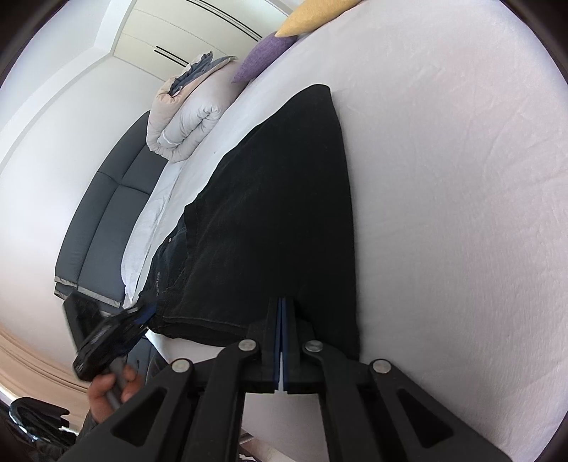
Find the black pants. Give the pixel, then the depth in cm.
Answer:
(284, 213), 16.0 cm

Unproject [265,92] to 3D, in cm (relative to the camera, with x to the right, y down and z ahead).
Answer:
(-5.9, -43.0, 49.6)

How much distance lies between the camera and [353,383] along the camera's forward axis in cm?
6.0

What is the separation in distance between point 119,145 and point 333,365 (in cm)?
233.3

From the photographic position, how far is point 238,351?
77 millimetres

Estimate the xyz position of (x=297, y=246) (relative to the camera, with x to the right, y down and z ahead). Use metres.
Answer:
(0.007, -0.001, 0.141)

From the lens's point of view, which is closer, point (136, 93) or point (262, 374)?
point (262, 374)

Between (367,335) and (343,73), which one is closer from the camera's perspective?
(367,335)

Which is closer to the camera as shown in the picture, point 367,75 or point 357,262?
point 357,262

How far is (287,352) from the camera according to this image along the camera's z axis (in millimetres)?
80

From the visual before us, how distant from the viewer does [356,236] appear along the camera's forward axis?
0.12 metres

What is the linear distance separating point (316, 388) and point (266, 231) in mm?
121

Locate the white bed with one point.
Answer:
(462, 213)

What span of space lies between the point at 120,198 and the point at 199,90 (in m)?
1.10

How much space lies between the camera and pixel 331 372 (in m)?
0.07

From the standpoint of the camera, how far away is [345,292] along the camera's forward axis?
109 millimetres

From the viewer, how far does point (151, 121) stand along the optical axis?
39.31 inches

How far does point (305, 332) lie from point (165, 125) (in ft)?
4.69

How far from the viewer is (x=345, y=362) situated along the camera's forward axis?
71 mm
